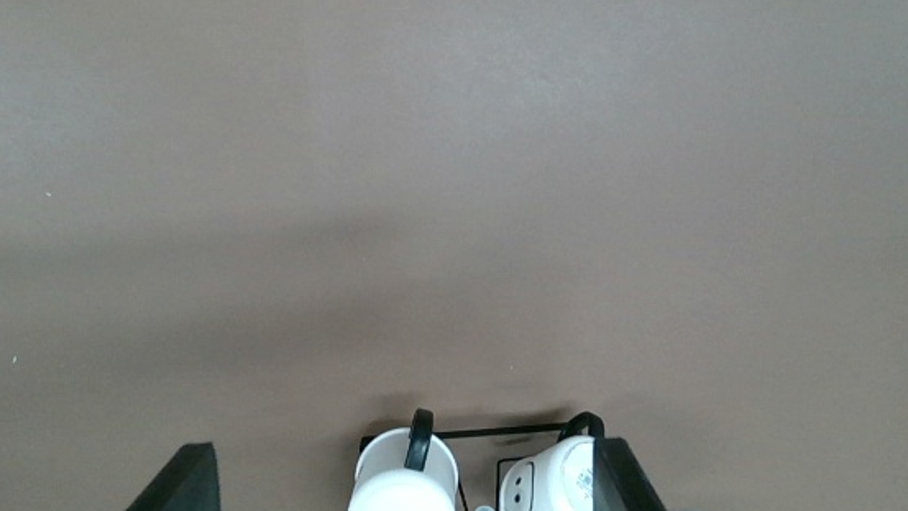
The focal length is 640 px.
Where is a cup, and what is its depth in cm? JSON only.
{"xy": [406, 478], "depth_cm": 49.5}
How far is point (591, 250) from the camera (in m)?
0.61
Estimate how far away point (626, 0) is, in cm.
58.1
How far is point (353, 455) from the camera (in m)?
0.64
